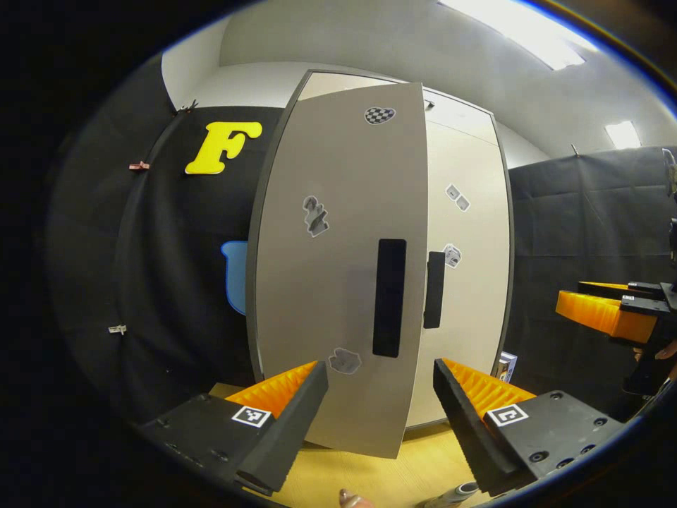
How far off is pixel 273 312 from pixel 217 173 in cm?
77.9

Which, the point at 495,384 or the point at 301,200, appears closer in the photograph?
the point at 495,384

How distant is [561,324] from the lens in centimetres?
63.4

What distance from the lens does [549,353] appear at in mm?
652

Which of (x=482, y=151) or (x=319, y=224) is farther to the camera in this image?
(x=482, y=151)

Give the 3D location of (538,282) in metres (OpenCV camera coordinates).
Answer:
(0.993, 0.164, 0.796)

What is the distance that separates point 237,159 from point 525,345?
173.4cm

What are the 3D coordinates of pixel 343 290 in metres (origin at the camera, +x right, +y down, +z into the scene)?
(0.005, 0.050, 0.273)

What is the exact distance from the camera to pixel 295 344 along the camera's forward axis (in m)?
0.311

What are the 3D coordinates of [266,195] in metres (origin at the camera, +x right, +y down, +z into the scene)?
(-0.127, -0.112, 0.364)

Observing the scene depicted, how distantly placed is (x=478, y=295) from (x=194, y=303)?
36.60 inches

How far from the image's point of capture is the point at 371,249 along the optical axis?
25.7cm

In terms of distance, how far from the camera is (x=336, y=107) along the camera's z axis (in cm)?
31.3

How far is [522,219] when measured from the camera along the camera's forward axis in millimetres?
902

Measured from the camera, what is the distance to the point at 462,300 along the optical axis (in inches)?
15.32

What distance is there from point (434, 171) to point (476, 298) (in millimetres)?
313

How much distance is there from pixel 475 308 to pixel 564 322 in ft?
2.814

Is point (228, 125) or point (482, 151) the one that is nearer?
point (482, 151)

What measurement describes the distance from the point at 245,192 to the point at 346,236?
0.732 meters

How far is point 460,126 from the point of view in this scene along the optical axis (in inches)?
16.46

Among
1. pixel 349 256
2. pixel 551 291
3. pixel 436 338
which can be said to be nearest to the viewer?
pixel 349 256

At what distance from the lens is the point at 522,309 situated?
0.856 metres

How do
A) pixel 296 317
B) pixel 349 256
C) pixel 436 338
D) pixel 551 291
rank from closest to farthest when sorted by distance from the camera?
pixel 349 256 < pixel 296 317 < pixel 436 338 < pixel 551 291
